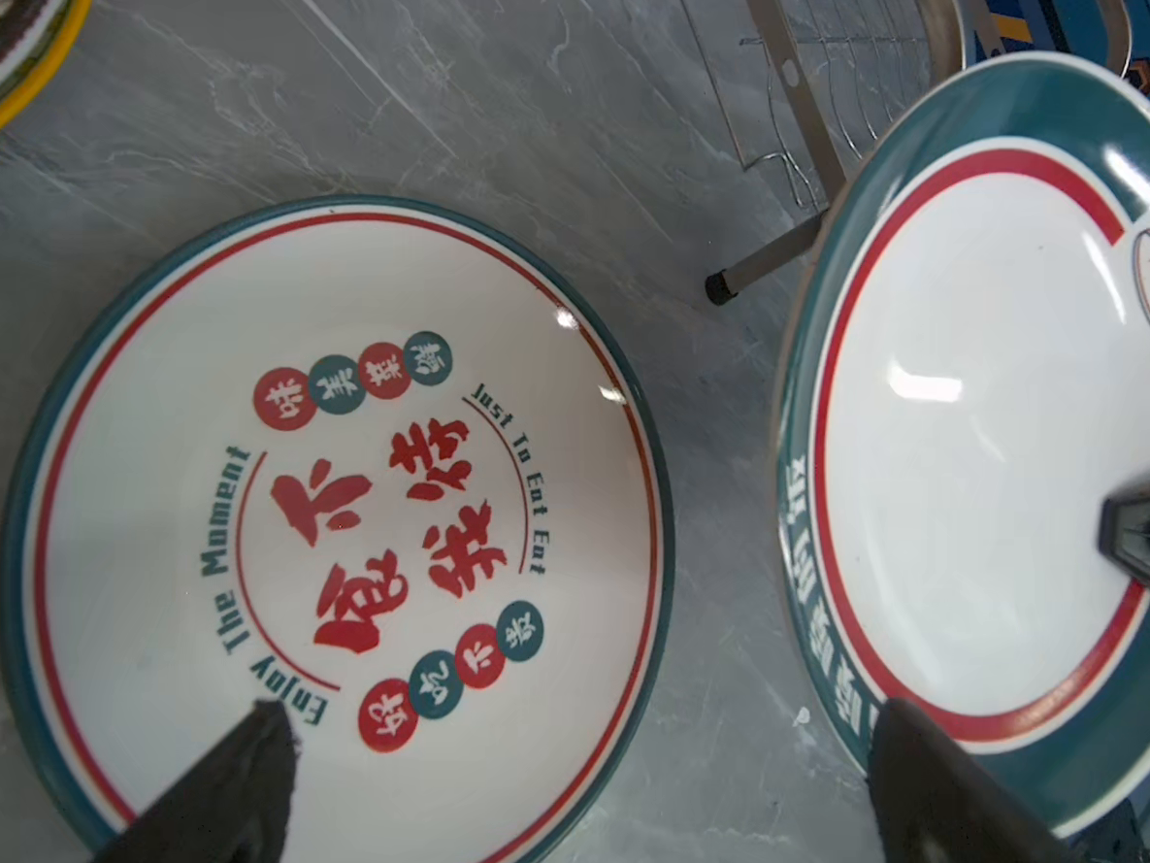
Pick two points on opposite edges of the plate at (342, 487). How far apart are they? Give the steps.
Physical size: about 19.0 cm
Opposite edges: (44, 403), (636, 725)
Size in pixels = sqrt((636 - 44)^2 + (725 - 403)^2) = 674 px
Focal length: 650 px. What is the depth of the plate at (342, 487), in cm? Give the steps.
Distance = focal length * physical size / size in pixels = 650 * 19.0 / 674 = 18.3 cm
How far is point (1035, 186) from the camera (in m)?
0.183
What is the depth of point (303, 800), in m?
0.169
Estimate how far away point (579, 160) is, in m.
0.318
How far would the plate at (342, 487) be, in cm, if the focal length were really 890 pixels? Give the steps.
Distance = focal length * physical size / size in pixels = 890 * 19.0 / 674 = 25.1 cm
